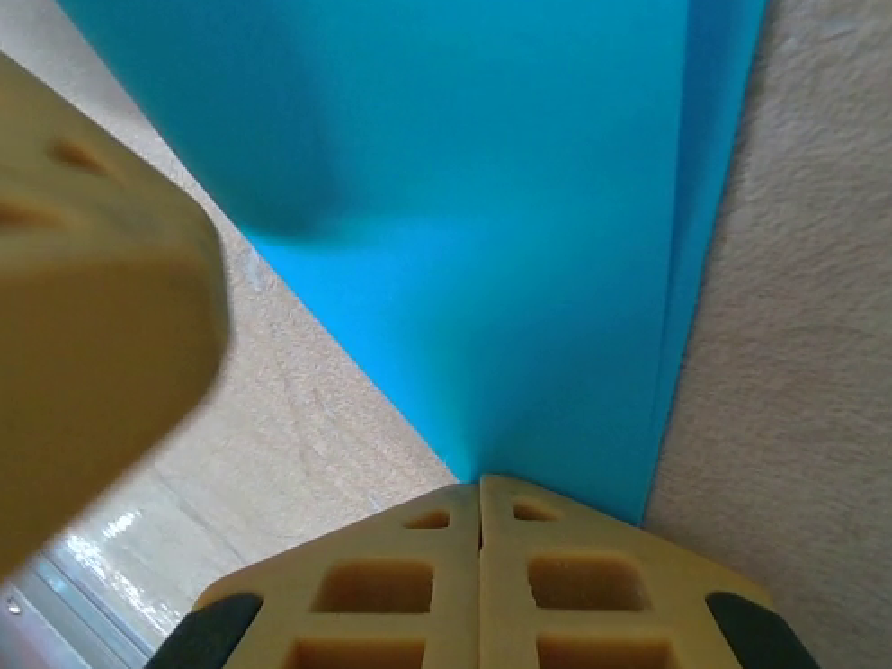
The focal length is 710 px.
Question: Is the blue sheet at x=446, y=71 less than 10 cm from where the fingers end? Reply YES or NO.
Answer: YES

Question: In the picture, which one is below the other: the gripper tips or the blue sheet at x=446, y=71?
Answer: the gripper tips

